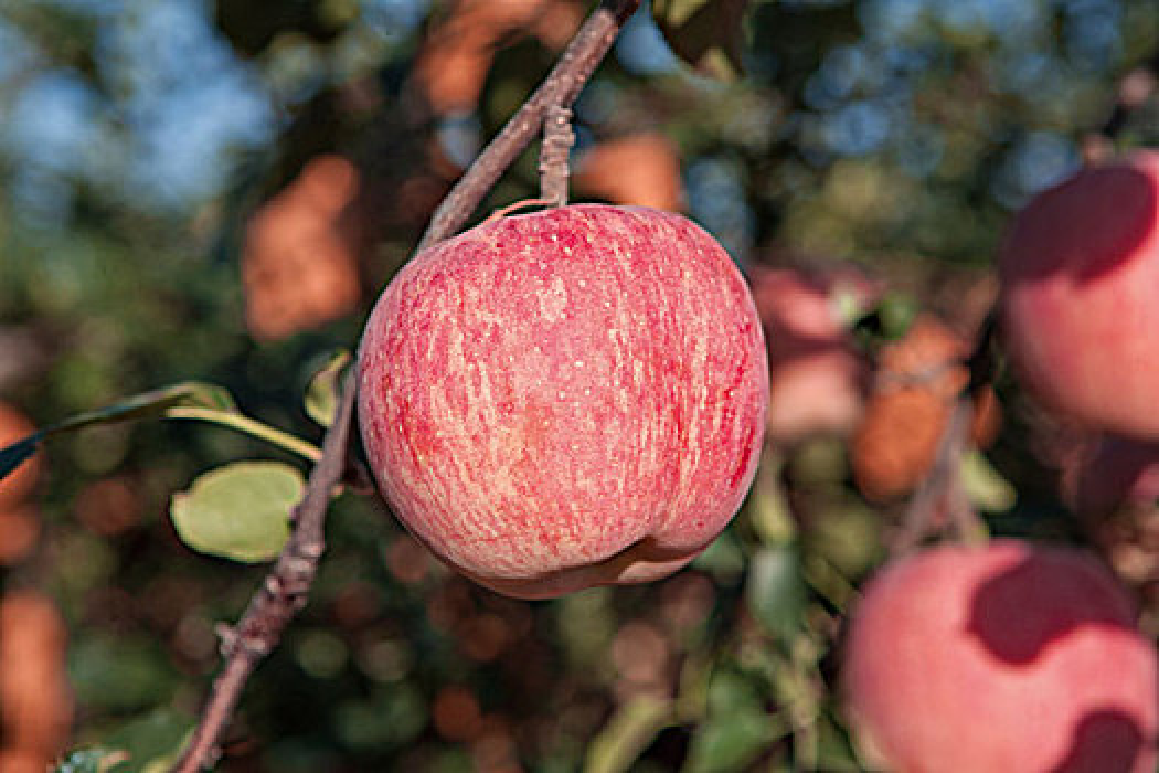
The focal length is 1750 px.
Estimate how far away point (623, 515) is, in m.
0.334
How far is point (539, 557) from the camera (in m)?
0.336
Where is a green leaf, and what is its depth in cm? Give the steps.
Pixel: (239, 511)
Edges: (177, 528), (303, 491)
Apparent size = √((303 - 177)² + (528 - 491)²) = 131 px
Physical size ≈ 2.9 cm
Depth = focal length · physical size / apparent size = 1750 · 2.9 / 131 = 38.7 cm
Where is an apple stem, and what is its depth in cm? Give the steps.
Pixel: (555, 155)
Edges: (550, 206), (559, 104)
Apparent size = √((559 - 550)² + (206 - 104)²) = 102 px
Physical size ≈ 2.0 cm
Depth = focal length · physical size / apparent size = 1750 · 2.0 / 102 = 34.3 cm
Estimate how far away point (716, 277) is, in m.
0.343
